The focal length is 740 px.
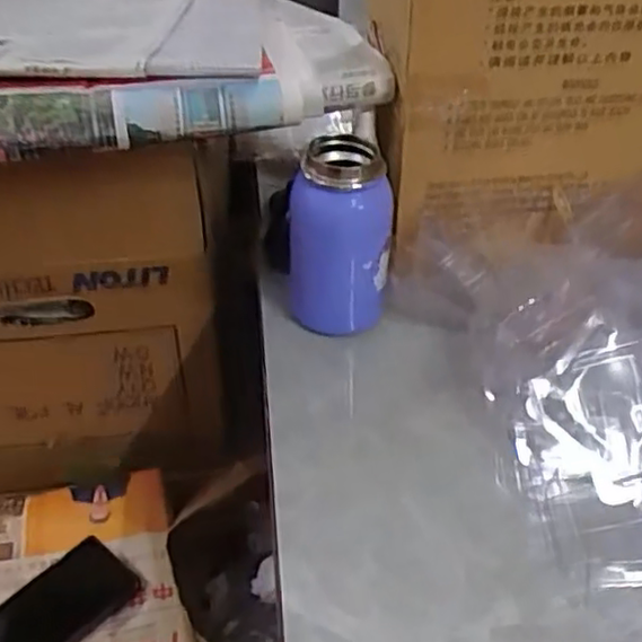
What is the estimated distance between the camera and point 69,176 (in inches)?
24.98

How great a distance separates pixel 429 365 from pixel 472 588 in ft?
0.586

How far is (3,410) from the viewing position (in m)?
0.799

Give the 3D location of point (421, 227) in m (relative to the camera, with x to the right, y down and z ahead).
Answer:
(0.084, -0.078, 0.610)

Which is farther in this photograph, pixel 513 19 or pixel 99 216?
pixel 99 216

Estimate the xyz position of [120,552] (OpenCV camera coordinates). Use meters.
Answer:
(-0.196, 0.228, 0.752)

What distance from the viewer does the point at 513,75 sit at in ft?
1.773

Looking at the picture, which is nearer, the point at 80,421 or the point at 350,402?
the point at 350,402

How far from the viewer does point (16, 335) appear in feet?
2.421

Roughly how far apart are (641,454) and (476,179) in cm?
25.6

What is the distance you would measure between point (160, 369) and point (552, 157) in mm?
440

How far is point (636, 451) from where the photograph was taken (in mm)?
454

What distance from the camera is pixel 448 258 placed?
1.936 ft

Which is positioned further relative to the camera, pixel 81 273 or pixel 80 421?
pixel 80 421

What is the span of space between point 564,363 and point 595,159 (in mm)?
216

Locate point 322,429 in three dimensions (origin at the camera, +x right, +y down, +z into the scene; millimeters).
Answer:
(1, 75, 520)

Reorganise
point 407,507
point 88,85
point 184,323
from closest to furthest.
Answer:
point 407,507
point 88,85
point 184,323

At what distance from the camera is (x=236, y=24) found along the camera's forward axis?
623mm

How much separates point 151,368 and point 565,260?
0.435 m

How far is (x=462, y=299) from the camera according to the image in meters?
0.578

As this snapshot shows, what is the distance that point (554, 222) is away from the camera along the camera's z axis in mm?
627

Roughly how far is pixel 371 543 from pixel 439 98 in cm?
32.6

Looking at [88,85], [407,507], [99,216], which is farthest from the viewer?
[99,216]
